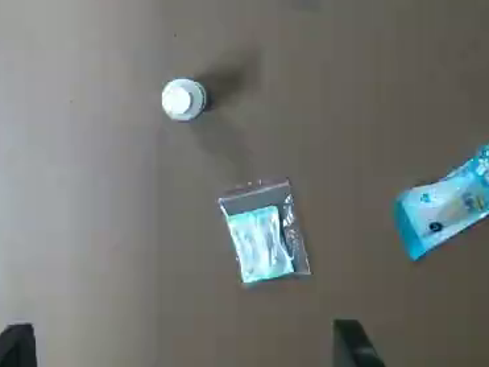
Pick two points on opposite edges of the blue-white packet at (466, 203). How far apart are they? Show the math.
True size: about 6.5 cm
Opposite edges: (450, 173), (476, 220)
Apparent size = sqrt((476 - 450)^2 + (220 - 173)^2) = 54 px
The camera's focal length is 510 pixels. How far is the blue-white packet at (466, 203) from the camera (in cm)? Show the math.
Depth = focal length * true size / apparent size = 510 * 6.5 / 54 = 61.4 cm
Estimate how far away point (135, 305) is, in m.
0.660
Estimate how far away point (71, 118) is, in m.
0.639
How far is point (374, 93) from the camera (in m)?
0.609
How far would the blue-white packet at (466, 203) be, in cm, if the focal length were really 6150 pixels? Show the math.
Depth = focal length * true size / apparent size = 6150 * 6.5 / 54 = 740.3 cm
